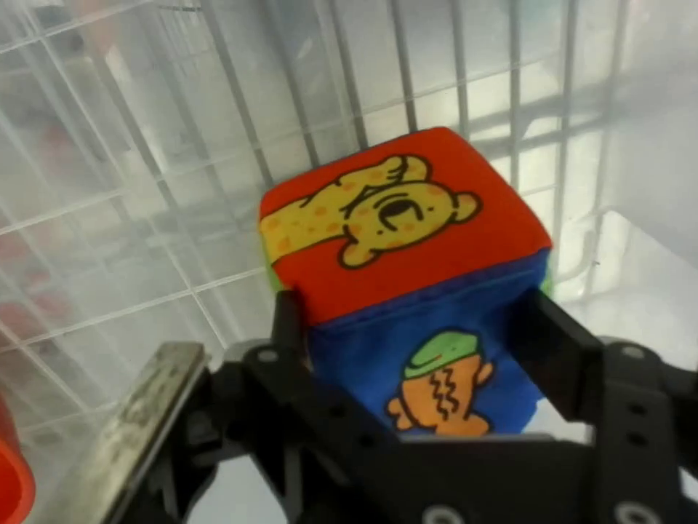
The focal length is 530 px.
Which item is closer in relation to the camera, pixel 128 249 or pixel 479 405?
pixel 479 405

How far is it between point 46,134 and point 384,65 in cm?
12.2

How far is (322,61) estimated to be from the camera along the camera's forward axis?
184mm

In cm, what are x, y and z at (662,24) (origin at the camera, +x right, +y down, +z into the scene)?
(11.1, -8.5, 19.7)

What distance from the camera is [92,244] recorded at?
216 millimetres

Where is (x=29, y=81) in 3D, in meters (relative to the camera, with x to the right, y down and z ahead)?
(-0.105, -0.060, 0.171)

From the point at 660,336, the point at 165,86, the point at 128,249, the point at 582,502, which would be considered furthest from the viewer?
the point at 660,336

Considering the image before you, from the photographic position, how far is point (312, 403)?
96mm

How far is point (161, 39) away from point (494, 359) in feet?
0.480

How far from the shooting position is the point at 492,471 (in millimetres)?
89

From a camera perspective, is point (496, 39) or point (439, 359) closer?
point (439, 359)

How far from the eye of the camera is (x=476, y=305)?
154 mm

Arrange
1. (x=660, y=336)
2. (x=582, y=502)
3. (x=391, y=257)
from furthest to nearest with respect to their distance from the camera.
(x=660, y=336) → (x=391, y=257) → (x=582, y=502)

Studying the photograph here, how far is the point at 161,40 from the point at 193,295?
114mm

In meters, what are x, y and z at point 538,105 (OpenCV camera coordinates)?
(0.073, -0.060, 0.210)

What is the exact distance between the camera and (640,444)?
0.088 metres

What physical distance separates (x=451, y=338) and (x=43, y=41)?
156 mm

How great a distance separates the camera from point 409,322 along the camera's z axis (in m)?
0.151

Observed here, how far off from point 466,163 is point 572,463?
11.1 centimetres

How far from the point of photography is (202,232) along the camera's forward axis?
0.222 metres

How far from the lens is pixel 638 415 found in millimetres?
96

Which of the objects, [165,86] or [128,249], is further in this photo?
[128,249]

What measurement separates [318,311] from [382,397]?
0.034 metres
